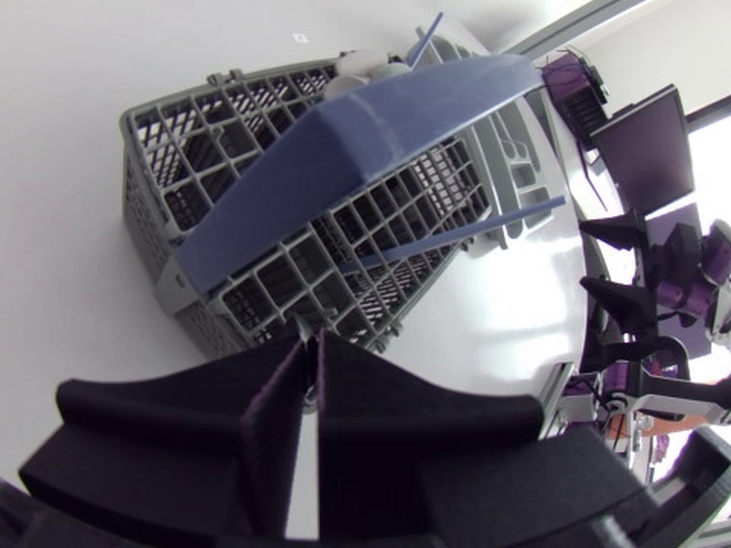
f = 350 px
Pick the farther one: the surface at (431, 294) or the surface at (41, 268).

the surface at (431, 294)

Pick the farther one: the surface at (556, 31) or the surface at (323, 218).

the surface at (556, 31)

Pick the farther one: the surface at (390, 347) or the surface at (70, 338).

the surface at (390, 347)

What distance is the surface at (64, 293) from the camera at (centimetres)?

16.0 centimeters

